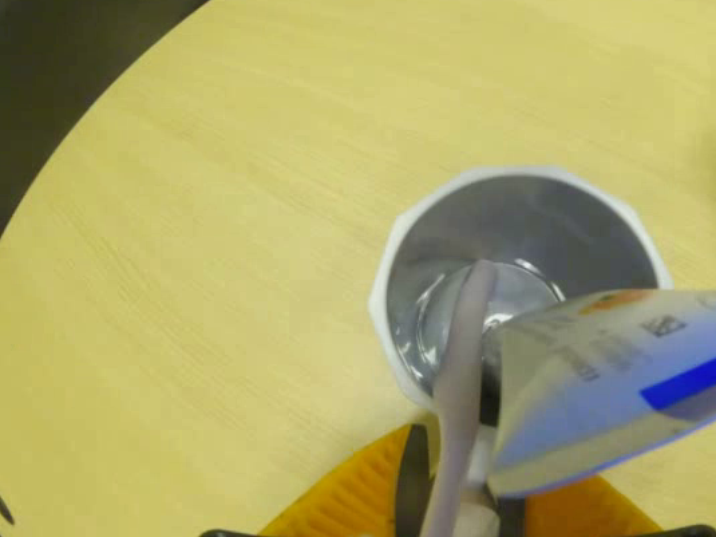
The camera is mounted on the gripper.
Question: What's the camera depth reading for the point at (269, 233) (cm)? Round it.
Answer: 25 cm

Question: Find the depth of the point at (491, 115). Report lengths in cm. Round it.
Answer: 25 cm

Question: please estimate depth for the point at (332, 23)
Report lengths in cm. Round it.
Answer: 31 cm

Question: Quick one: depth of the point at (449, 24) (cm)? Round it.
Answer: 29 cm

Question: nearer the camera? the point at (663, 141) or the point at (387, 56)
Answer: The point at (663, 141)

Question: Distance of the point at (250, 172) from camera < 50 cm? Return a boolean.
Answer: True

